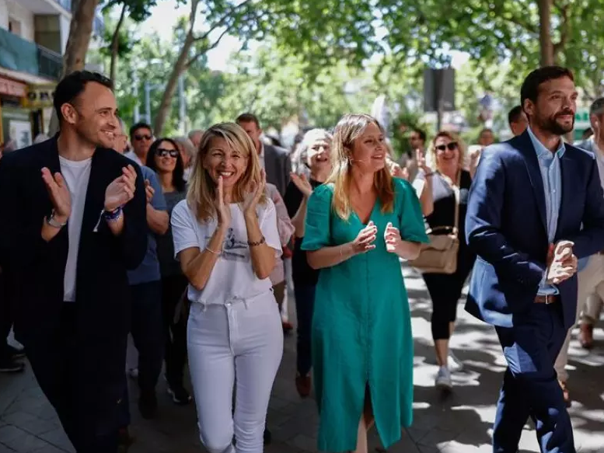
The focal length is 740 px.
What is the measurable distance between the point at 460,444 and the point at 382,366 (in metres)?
1.19

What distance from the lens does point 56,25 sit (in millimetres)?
28084

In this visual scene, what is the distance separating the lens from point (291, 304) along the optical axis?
9637mm

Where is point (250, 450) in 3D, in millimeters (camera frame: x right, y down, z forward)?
(-254, 1112, 3697)

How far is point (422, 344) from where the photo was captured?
7.38m

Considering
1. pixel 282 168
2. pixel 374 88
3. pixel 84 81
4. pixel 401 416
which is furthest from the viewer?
pixel 374 88

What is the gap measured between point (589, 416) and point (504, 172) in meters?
2.58

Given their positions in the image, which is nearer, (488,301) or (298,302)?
(488,301)

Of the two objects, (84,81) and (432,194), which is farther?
(432,194)

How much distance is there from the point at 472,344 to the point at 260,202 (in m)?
4.16

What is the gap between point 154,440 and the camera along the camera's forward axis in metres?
5.04

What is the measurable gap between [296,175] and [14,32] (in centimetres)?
2331

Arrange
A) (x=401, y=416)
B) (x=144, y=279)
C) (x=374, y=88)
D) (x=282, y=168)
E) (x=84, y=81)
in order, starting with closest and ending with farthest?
1. (x=84, y=81)
2. (x=401, y=416)
3. (x=144, y=279)
4. (x=282, y=168)
5. (x=374, y=88)

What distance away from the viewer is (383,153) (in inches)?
156

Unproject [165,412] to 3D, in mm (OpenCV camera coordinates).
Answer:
(-1019, 1394, 5611)

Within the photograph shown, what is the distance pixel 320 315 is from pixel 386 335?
377 millimetres

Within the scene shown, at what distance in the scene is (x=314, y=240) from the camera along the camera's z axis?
157 inches

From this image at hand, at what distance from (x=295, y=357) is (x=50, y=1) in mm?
23251

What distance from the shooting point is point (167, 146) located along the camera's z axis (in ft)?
18.8

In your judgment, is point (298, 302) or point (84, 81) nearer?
point (84, 81)

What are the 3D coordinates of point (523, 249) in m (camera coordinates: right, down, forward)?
(1.10, 0.12, 3.62)

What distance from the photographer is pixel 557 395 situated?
351cm

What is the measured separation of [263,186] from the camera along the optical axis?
12.6 feet
